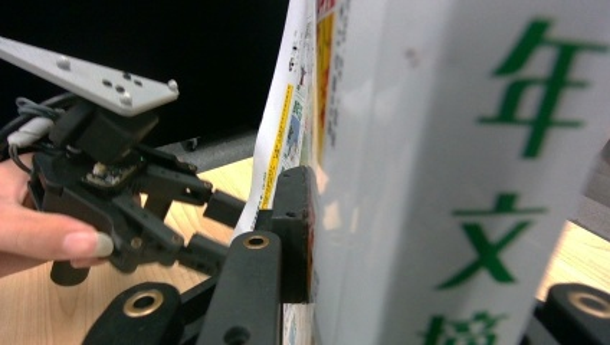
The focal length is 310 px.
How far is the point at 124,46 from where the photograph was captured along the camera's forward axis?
1019 mm

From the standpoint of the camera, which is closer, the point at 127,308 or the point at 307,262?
the point at 127,308

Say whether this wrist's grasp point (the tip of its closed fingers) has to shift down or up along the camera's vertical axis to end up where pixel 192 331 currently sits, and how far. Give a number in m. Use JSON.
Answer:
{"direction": "down", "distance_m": 0.029}

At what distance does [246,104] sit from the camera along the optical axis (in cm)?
144.9

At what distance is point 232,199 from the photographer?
0.245m

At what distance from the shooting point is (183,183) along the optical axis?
235mm

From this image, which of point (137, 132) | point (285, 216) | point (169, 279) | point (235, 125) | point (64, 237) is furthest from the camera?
point (235, 125)

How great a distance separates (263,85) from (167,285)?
1.444m

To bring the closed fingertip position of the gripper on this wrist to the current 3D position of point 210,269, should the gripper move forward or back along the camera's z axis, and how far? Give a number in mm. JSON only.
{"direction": "forward", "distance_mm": 88}

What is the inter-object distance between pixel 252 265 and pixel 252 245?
1.0 cm

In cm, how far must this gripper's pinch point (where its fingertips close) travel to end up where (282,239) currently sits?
2.8

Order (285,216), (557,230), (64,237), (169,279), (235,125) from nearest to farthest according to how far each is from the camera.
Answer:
(557,230) < (285,216) < (64,237) < (169,279) < (235,125)

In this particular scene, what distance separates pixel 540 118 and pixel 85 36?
1.203 meters

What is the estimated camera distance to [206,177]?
40.5cm

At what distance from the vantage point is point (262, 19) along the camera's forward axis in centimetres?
124.6

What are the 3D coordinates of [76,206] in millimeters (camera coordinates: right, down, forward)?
(-130, 19, 177)

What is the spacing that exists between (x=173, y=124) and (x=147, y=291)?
4.429 feet

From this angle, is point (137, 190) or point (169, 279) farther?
point (169, 279)

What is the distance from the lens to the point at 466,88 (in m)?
0.039

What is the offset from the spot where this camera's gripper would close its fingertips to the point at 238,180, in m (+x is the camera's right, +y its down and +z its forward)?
(-0.093, 0.004, 0.289)

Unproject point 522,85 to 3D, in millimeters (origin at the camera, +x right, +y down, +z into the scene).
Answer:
(27, -11, 39)

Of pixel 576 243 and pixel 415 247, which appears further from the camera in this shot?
pixel 576 243

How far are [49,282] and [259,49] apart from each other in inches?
47.69

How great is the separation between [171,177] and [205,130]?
1.241 metres

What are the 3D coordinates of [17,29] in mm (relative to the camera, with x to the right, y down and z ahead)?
(-778, -389, 847)

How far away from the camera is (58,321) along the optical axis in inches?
9.90

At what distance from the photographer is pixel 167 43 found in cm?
109.2
